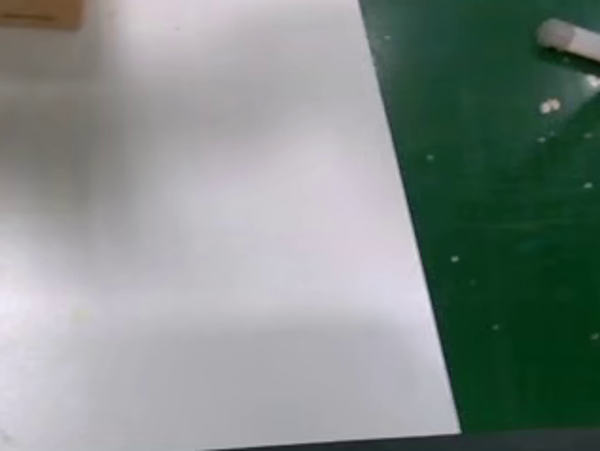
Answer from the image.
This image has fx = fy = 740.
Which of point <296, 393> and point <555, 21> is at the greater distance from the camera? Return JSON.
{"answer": "point <555, 21>"}
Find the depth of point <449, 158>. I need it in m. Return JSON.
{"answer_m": 1.540}
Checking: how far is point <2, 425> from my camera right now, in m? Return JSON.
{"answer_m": 0.405}
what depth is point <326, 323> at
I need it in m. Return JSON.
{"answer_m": 0.501}
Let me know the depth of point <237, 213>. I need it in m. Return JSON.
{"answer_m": 0.514}
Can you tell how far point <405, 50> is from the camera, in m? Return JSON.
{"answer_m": 1.625}
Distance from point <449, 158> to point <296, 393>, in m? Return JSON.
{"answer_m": 1.131}
